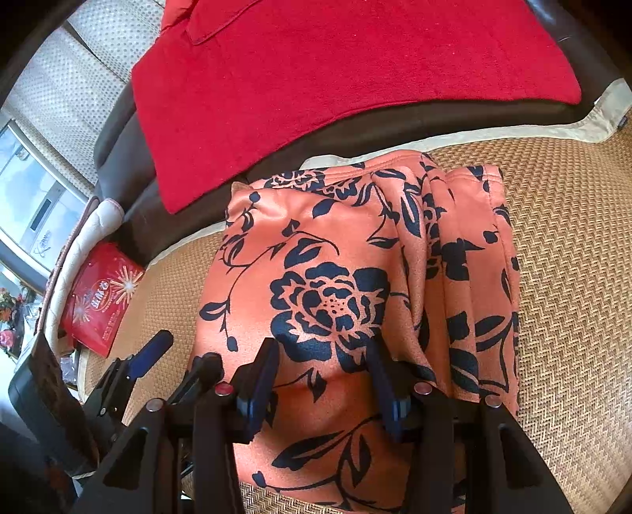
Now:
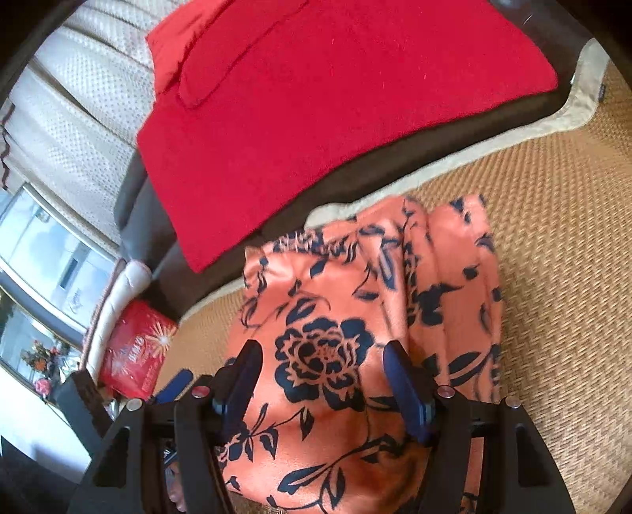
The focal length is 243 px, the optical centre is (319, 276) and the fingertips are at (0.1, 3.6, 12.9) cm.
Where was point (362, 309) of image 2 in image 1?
[378, 256]
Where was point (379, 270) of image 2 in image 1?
[401, 213]
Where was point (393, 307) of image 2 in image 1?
[414, 254]
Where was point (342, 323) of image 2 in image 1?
[355, 272]
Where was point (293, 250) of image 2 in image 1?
[289, 188]
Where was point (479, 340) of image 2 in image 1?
[503, 304]
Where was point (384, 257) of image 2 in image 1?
[408, 201]
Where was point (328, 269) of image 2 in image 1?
[335, 210]
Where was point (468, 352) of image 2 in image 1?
[493, 316]
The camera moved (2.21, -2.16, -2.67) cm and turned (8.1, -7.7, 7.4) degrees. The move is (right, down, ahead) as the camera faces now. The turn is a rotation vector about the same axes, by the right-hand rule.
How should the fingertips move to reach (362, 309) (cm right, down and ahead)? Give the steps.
Same point in image 1: (378, 256)
Lens distortion: small
Without the rotation = (378, 256) rotated by (-8.1, 7.7, -7.4) degrees = (413, 280)
Parallax in x = 413 − 362 = 51 px
Pixels from centre = 413 − 319 = 94 px
Depth = (focal length × move right − pixels from centre × move ahead) / parallax = (243 × 2.21 − 94 × (-2.67)) / 51 = (537.03 − (-250.98)) / 51 = 788.01 / 51 = 15.5 cm
Right of the camera = (x − centre x) × depth / focal length = (362 − 319) × 15.5 / 243 = 2.7 cm
Down from the camera = (y − centre y) × depth / focal length = (309 − 276) × 15.5 / 243 = 2.1 cm
From the fingertips = (right, down, depth) − fingertips = (2.7, 2.1, 15.5) − (0.1, 3.6, 12.9) = (2.6, -1.5, 2.6) cm
Between the fingers? no
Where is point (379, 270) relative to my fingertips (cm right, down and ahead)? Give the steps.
Same point in image 1: (401, 213)
Lens distortion: small
Without the rotation = (401, 213) rotated by (-8.1, 7.7, -7.4) degrees = (429, 234)
Parallax in x = 429 − 379 = 50 px
Pixels from centre = 429 − 319 = 110 px
Depth = (focal length × move right − pixels from centre × move ahead) / parallax = (243 × 2.21 − 110 × (-2.67)) / 50 = (537.03 − (-293.7)) / 50 = 830.73 / 50 = 16.6 cm
Right of the camera = (x − centre x) × depth / focal length = (379 − 319) × 16.6 / 243 = 4.1 cm
Down from the camera = (y − centre y) × depth / focal length = (270 − 276) × 16.6 / 243 = -0.4 cm
From the fingertips = (right, down, depth) − fingertips = (4.1, -0.4, 16.6) − (0.1, 3.6, 12.9) = (4.0, -4.0, 3.7) cm
Between the fingers? no
